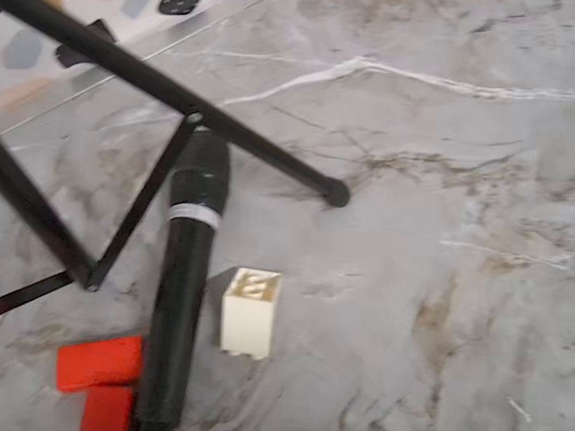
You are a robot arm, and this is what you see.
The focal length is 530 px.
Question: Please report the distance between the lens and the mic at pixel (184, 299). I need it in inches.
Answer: The mic at pixel (184, 299) sits about 13.6 inches away.

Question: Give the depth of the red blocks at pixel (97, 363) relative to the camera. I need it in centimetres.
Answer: It's about 33.8 centimetres away.

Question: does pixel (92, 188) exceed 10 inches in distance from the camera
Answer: Yes.

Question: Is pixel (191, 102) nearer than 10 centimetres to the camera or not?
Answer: No.

